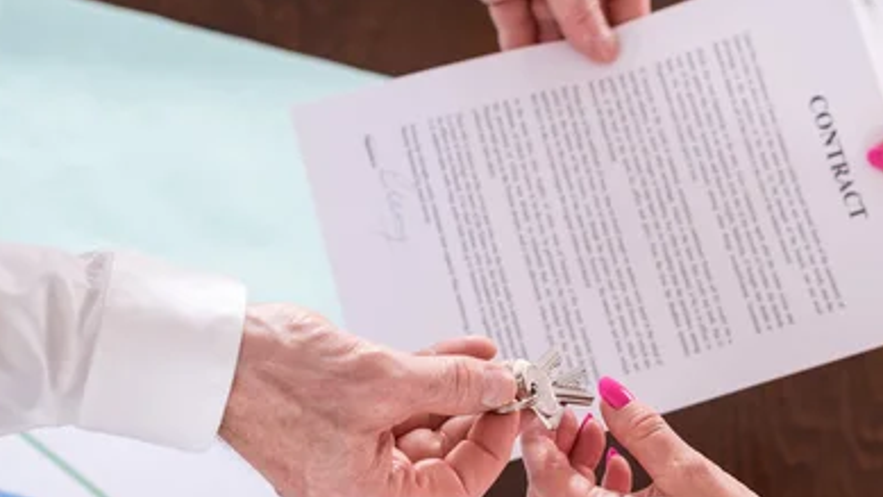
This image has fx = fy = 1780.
distance from camera to the house key @ (548, 389) = 81.8 centimetres
distance from camera to the spot at pixel (60, 327) = 77.2 centimetres
distance from camera to the document on table @ (636, 198) = 89.6 centimetres
distance from camera to the shirt cuff @ (164, 355) = 77.9 centimetres
distance from camera to the spot at pixel (806, 466) = 91.8 centimetres
